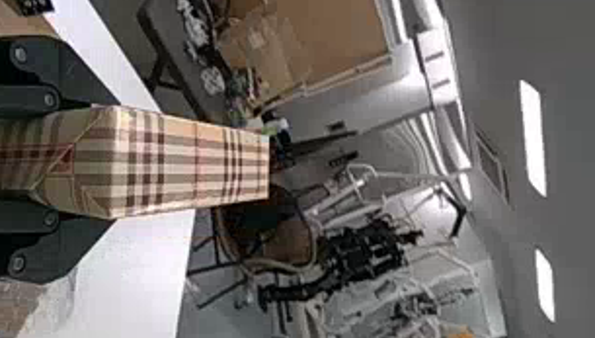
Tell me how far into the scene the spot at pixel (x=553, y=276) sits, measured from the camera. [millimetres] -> 5049mm.
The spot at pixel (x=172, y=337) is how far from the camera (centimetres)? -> 61.8cm.
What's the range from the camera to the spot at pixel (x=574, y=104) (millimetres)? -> 3099mm.
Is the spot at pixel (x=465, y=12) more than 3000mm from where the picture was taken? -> Yes.
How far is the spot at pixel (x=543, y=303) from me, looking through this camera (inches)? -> 228.5in.
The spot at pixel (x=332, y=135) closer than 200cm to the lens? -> No.
